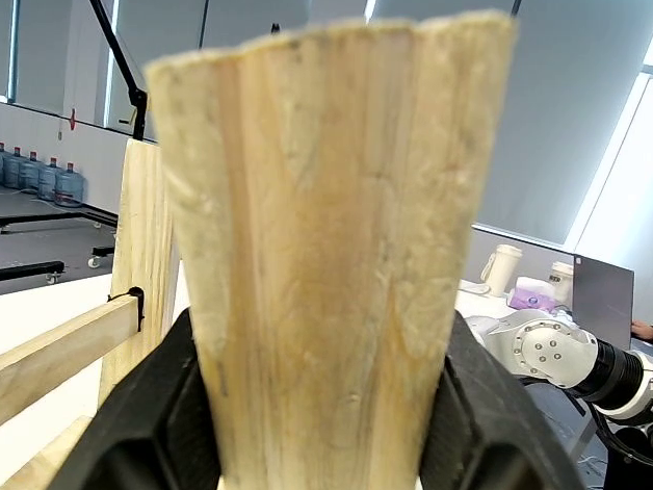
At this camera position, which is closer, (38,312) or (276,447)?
(276,447)

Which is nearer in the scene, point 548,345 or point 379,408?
point 379,408

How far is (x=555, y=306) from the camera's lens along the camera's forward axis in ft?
3.554

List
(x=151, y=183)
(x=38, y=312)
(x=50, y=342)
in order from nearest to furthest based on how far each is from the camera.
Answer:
(x=50, y=342) → (x=151, y=183) → (x=38, y=312)

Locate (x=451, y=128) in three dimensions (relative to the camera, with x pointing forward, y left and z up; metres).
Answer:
(0.054, -0.021, 0.019)

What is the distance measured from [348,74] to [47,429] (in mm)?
347

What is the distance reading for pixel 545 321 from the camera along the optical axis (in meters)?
0.305

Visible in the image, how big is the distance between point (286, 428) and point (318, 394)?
0.033ft

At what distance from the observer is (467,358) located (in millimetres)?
59

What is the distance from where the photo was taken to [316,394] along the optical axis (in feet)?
0.194

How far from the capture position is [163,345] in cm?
6.5

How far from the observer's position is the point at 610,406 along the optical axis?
1.008ft

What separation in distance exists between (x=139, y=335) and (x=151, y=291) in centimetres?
3.2

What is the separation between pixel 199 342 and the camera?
0.059 meters

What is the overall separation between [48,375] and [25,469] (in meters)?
0.109

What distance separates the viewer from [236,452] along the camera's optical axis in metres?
0.062

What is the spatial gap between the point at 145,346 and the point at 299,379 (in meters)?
0.197

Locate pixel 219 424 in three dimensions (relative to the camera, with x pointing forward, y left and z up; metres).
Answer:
(0.060, 0.021, -0.036)

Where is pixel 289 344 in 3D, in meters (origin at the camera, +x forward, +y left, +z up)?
(0.058, 0.007, -0.019)

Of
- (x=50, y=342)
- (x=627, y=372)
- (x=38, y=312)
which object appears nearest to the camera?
(x=50, y=342)

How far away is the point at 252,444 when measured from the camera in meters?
0.062
